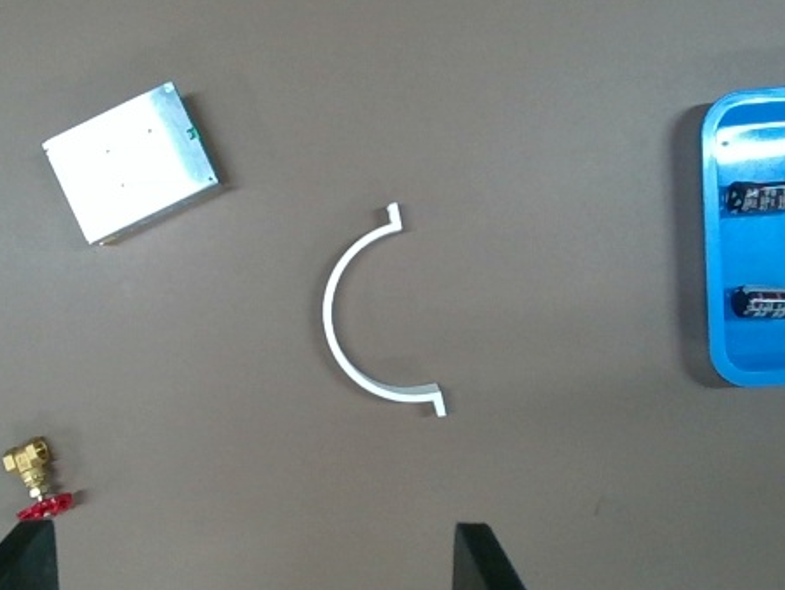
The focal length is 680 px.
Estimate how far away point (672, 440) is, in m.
0.641
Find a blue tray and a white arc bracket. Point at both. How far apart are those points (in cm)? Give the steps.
Blue tray: at (770, 135), depth ~ 62.0 cm
White arc bracket: at (421, 393), depth ~ 62.2 cm
Gap in the image plane ~ 40.2 cm
Depth gap = 62.2 - 62.0 = 0.2 cm
Distance = sqrt(gap in the image plane**2 + depth gap**2) = sqrt(40.2**2 + 0.2**2) = 40.2 cm
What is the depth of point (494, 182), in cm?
63.1
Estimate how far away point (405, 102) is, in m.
0.629
